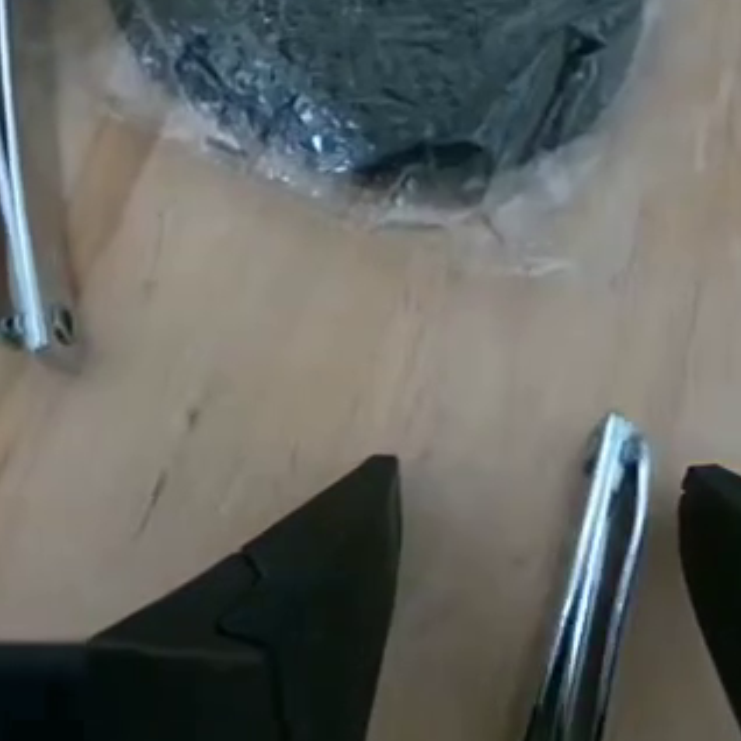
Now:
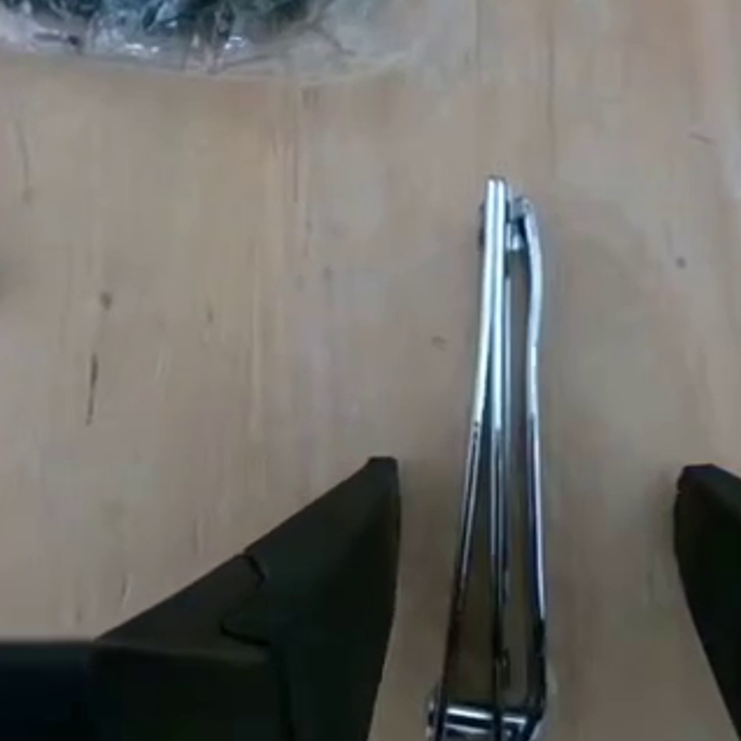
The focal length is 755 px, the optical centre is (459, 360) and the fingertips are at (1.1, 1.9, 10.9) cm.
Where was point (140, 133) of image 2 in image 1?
[285, 266]
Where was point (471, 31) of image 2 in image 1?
[624, 257]
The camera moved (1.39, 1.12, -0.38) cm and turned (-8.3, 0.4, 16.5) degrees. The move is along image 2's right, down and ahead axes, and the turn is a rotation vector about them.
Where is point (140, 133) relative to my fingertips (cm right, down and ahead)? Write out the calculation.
Same point in image 1: (285, 266)
Lens distortion: small
Corrected for the turn = (285, 266) rotated by (8.3, -0.4, -16.5) degrees = (239, 210)
Shift in x = 239 - 140 = 99 px
Pixels from centre = 239 - 459 = -220 px
Depth = (focal length × move right - pixels from centre × move ahead) / shift = (755 × 1.39 - (-220) × (-0.38)) / 99 = (1049.45 - 83.6) / 99 = 965.85 / 99 = 9.8 cm
Right of the camera = (x - centre x) × depth / focal length = (140 - 459) × 9.8 / 755 = -4.1 cm
Down from the camera = (y - centre y) × depth / focal length = (133 - 360) × 9.8 / 755 = -2.9 cm
Offset = (right, down, depth) - fingertips = (-4.1, -2.9, 9.8) - (1.1, 1.9, 10.9) = (-5.2, -4.8, -1.1) cm
Is that point where the fingertips would close? no
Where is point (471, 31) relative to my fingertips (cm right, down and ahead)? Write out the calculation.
Same point in image 1: (624, 257)
Lens distortion: small
Corrected for the turn = (624, 257) rotated by (8.3, -0.4, -16.5) degrees = (571, 100)
Shift in x = 571 - 471 = 100 px
Pixels from centre = 571 - 459 = 112 px
Depth = (focal length × move right - pixels from centre × move ahead) / shift = (755 × 1.39 - 112 × (-0.38)) / 100 = (1049.45 - (-42.56)) / 100 = 1092.01 / 100 = 10.9 cm
Right of the camera = (x - centre x) × depth / focal length = (471 - 459) × 10.9 / 755 = 0.2 cm
Down from the camera = (y - centre y) × depth / focal length = (31 - 360) × 10.9 / 755 = -4.7 cm
Offset = (right, down, depth) - fingertips = (0.2, -4.7, 10.9) - (1.1, 1.9, 10.9) = (-0.9, -6.6, 0.0) cm
Is that point where the fingertips would close? no
